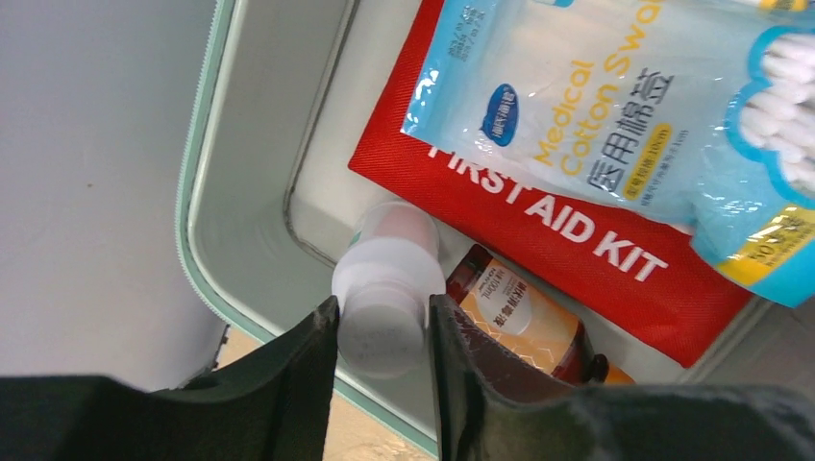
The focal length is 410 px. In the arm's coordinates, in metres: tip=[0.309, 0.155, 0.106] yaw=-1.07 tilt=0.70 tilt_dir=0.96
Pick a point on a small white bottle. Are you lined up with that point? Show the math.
Small white bottle: pixel (389, 274)
Going straight down, the gripper lands at: (392, 304)
Gap right in the picture: about 0.002 m
Gap up in the picture: about 0.014 m
Picture right, in the arm's axes = (cos(yaw), sin(yaw)) = (cos(-1.07), sin(-1.07)) = (0.480, -0.877)
Picture up, in the arm's axes = (-sin(yaw), cos(yaw)) = (0.877, 0.480)
Move = gap right * picture right + gap up * picture up = 0.002 * (0.480, -0.877) + 0.014 * (0.877, 0.480) = (0.013, 0.005) m
New position = tip + move = (0.309, 0.155) + (0.013, 0.005) = (0.322, 0.160) m
Length of the move = sqrt(0.013^2 + 0.005^2) = 0.014 m
Lined up (within 0.02 m)? 0.014 < 0.02, so yes
